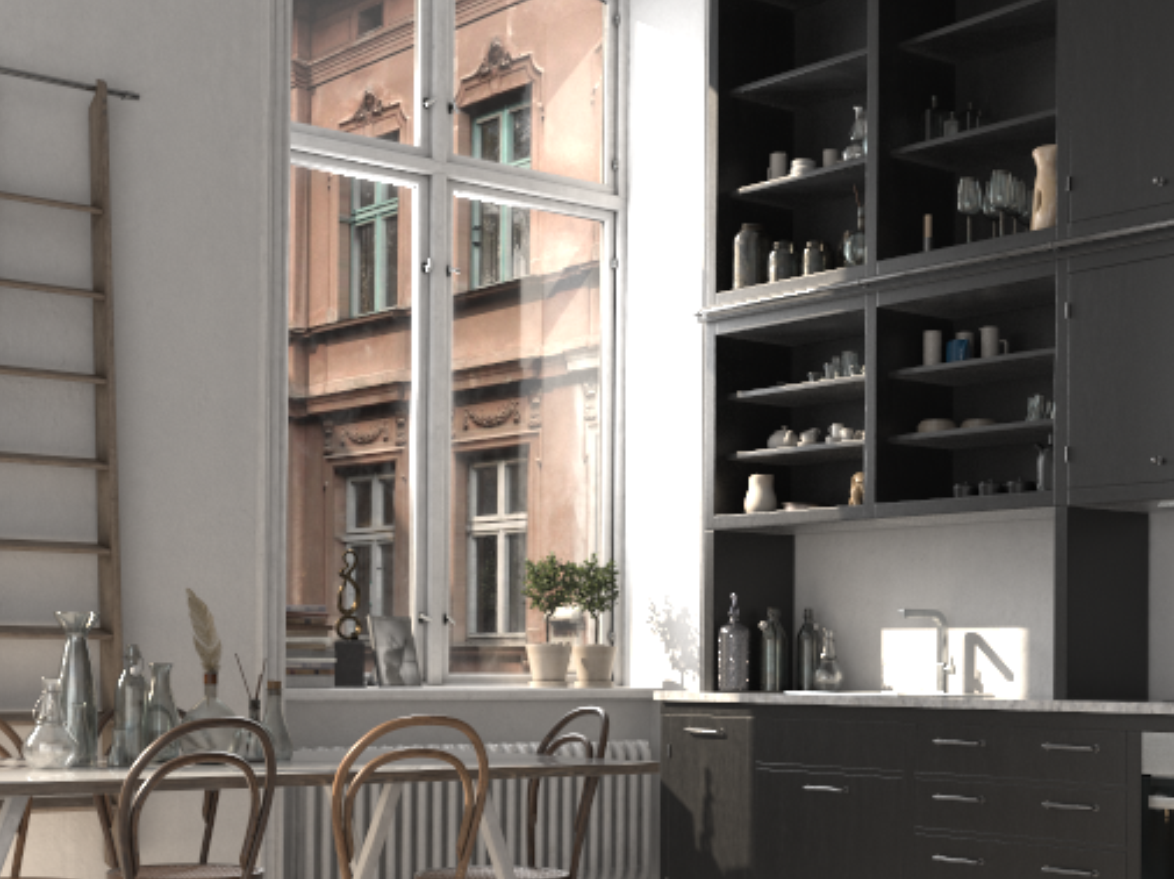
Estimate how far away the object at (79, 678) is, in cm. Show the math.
Opposite edges: (76, 611), (79, 765)
Physical span ≈ 39.0 cm
Apparent span = sqrt((79 - 76)^2 + (765 - 611)^2) = 154 px
Focal length ≈ 2060 px
Depth = focal length * physical span / apparent span = 2060 * 39.0 / 154 = 521.7 cm
